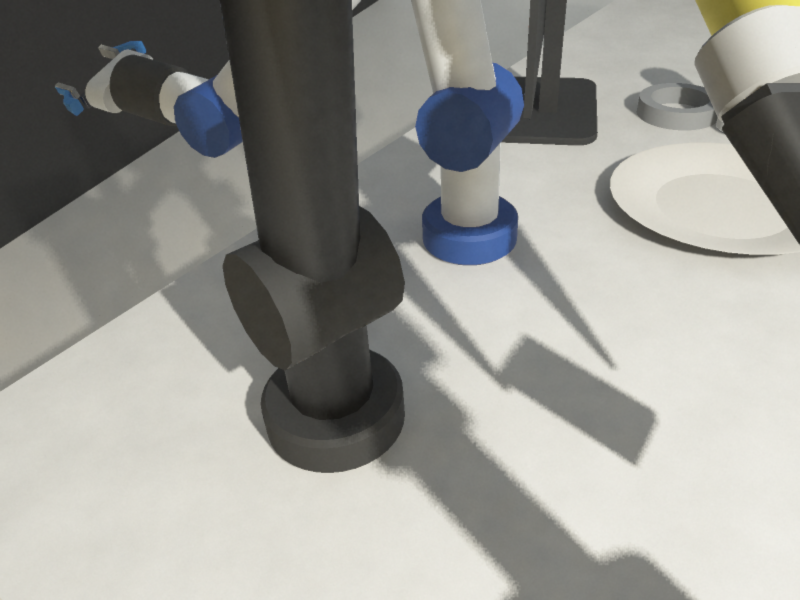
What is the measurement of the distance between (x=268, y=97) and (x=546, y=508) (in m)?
0.32

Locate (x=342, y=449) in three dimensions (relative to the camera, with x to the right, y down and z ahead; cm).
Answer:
(-4.0, 10.4, 47.4)

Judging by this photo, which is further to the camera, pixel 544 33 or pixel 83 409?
pixel 544 33

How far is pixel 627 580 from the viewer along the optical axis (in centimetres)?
41.6

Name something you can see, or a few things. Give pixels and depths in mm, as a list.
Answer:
- plate (701, 199): 754 mm

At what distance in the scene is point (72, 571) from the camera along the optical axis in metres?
0.44

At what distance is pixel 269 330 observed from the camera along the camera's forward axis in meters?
0.42

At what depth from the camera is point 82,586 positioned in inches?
17.05

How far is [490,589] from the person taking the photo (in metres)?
0.42

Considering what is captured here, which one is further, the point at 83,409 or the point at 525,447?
the point at 83,409

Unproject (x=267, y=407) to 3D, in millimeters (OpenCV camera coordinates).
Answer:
(-97, 79, 499)

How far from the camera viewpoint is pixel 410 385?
55.8cm

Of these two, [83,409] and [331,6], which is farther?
[83,409]

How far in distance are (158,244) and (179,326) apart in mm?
2005

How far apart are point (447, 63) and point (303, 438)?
1.108 feet

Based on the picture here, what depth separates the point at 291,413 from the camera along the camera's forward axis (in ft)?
1.62

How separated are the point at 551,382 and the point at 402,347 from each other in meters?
0.13

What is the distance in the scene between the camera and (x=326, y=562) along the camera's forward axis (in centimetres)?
43.7
